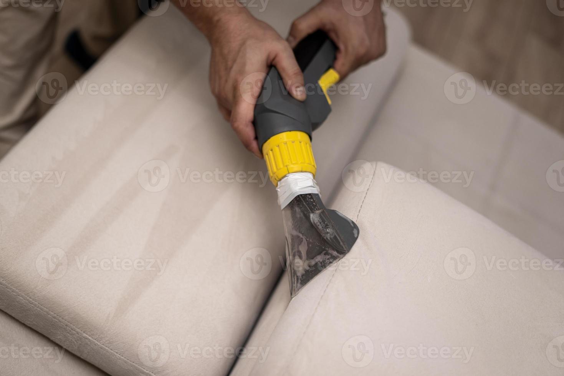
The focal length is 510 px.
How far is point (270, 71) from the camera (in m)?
0.642
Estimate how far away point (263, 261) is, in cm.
64.5
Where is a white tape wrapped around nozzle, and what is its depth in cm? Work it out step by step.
Pixel: (295, 187)
Endpoints: (278, 195), (314, 178)
Size in pixels = sqrt((314 - 278)^2 + (195 - 178)^2) = 40 px
Actual size: about 4.5 cm
Distance = focal length * actual size / size in pixels = 510 * 4.5 / 40 = 57.4 cm
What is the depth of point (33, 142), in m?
0.643
